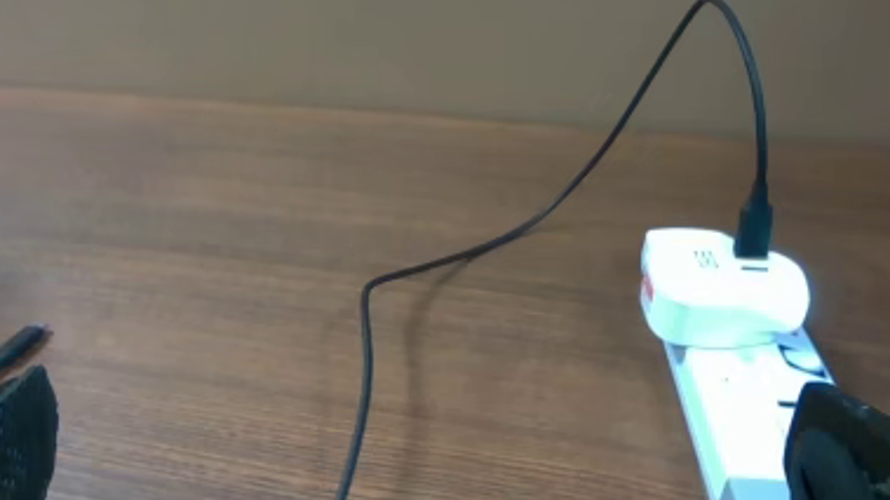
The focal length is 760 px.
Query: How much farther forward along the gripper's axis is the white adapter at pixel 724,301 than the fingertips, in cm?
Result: Roughly 20.0 cm
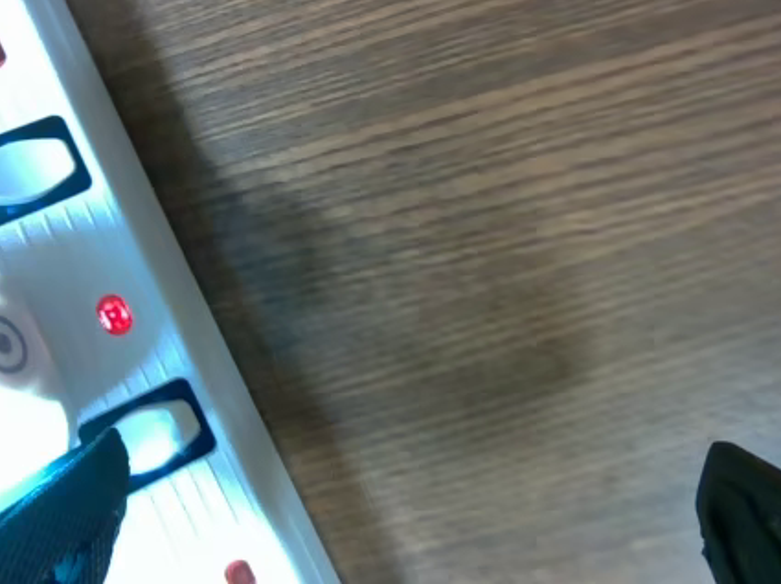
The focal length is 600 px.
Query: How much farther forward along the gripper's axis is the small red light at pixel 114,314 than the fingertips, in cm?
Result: Roughly 2.3 cm
